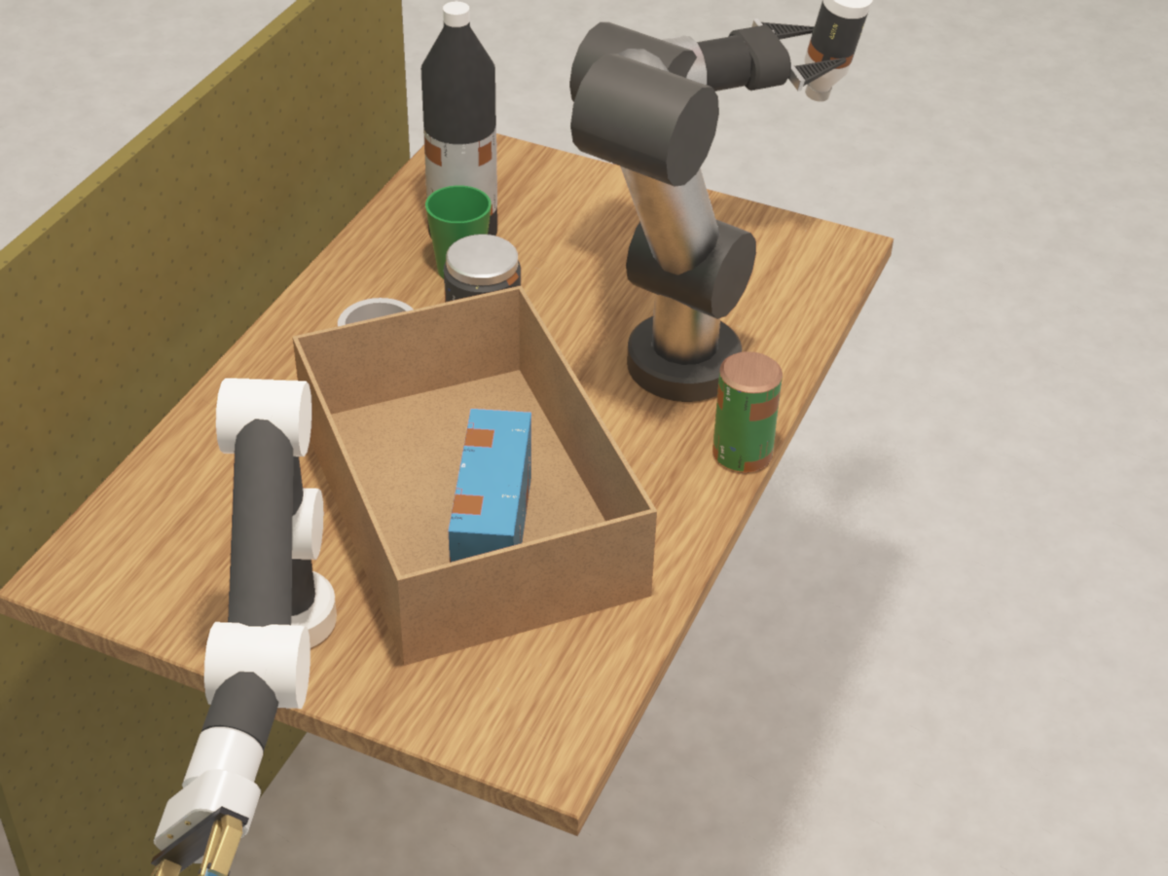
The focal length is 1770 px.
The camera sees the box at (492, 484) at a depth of 5.8 ft.
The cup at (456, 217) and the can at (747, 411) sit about 1.7 ft from each other.
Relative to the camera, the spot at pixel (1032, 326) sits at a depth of 11.8 ft.
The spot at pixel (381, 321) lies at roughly 6.3 ft from the camera.
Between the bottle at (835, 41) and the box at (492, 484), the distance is 2.2 ft.
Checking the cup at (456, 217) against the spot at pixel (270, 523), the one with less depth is the spot at pixel (270, 523).
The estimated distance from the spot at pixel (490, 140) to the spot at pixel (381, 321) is 1.1 ft.
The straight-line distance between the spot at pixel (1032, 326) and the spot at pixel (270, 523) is 8.0 ft.
